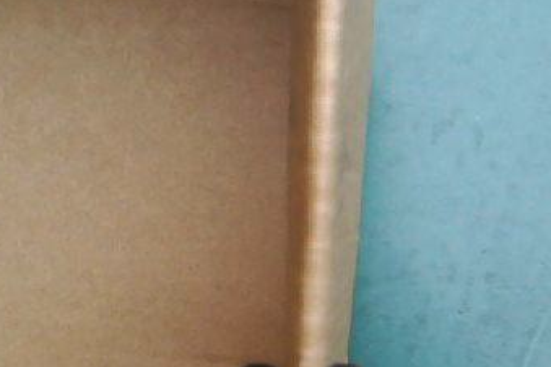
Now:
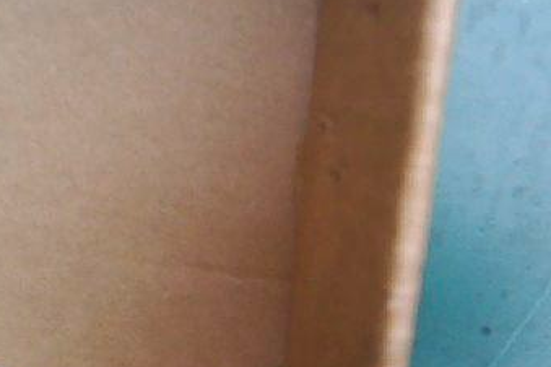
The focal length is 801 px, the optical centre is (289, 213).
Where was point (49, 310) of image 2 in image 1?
out of view
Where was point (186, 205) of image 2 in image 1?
[194, 301]
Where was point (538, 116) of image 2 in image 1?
[498, 211]
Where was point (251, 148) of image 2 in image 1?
[251, 248]
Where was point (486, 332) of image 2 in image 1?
out of view
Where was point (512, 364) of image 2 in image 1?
out of view
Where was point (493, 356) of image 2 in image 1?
out of view
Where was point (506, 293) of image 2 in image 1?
out of view
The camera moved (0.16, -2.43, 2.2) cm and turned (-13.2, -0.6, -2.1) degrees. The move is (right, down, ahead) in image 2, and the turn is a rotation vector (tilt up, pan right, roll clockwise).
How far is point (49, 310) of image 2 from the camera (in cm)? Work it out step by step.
In image 1: out of view, so can't triangulate
Estimated depth ~ 18.9 cm
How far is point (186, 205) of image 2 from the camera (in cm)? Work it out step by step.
In image 1: (194, 301)
Lens distortion: small
Without the rotation = (194, 301) rotated by (13.2, 0.6, 2.1) degrees = (203, 112)
Shift in y = 112 - 205 = -93 px
Pixels from centre = 112 - 213 = -101 px
Depth = (focal length * move down - pixels from centre * move ahead) / shift = (801 * (-2.43) - (-101) * 2.2) / (-93) = (-1946.43 - (-222.2)) / (-93) = -1724.23 / (-93) = 18.5 cm
